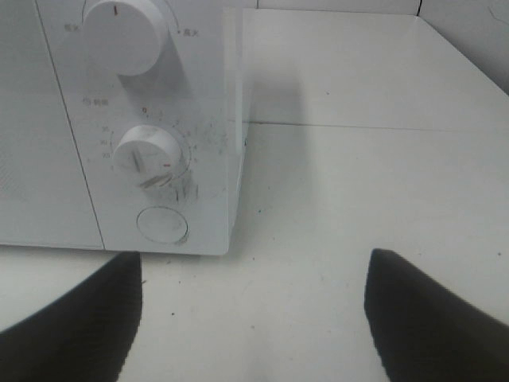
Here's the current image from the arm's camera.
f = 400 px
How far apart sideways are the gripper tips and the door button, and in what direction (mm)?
Left: 61mm.
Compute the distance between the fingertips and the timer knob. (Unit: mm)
134mm.
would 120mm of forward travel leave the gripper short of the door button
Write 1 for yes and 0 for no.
1
